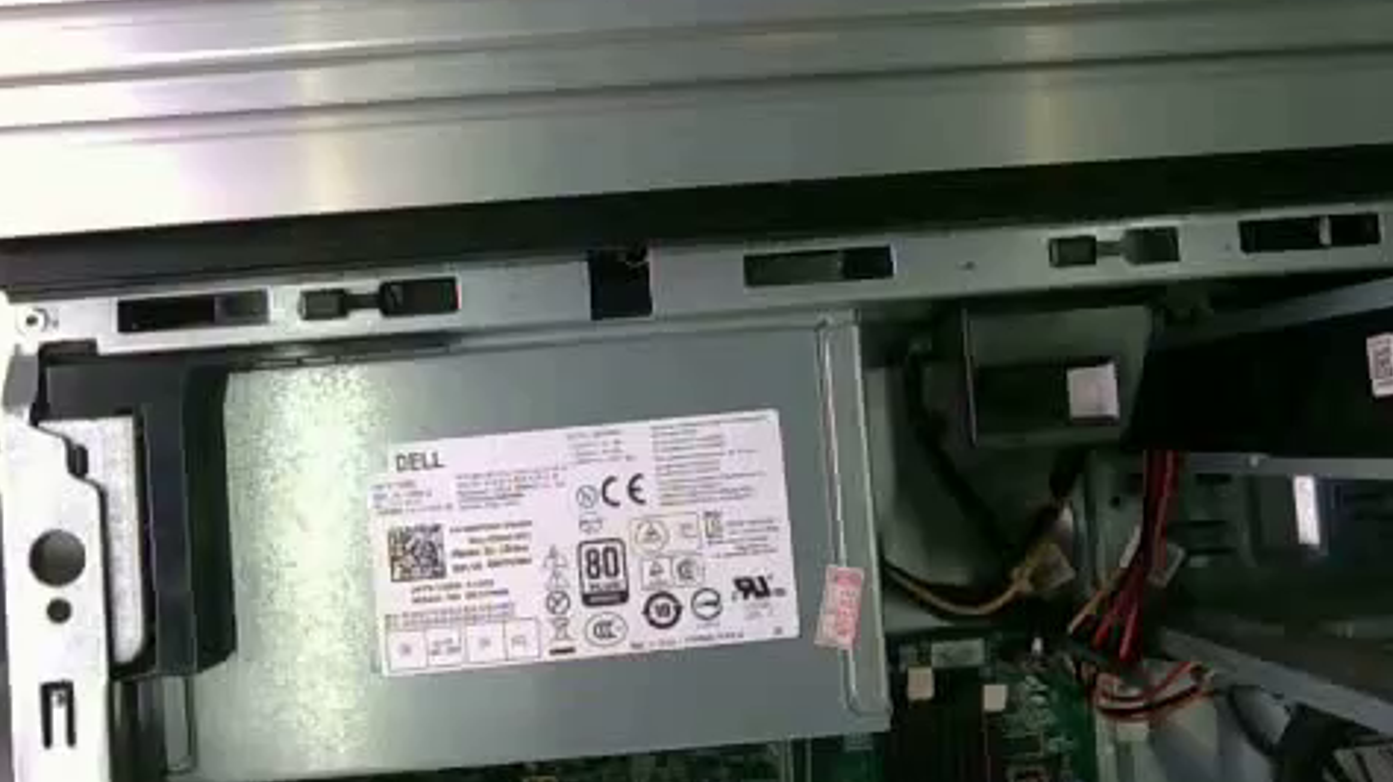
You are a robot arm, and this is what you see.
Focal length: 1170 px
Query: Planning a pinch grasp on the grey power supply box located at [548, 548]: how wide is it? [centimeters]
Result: roughly 7.7 cm
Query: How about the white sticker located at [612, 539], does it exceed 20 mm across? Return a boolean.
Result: true
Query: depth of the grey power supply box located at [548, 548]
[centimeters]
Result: roughly 21.5 cm
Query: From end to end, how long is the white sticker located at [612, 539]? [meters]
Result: roughly 0.077 m
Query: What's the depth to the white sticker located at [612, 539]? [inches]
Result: roughly 8.5 in
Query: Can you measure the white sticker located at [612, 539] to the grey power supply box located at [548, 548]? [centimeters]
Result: roughly 1.2 cm
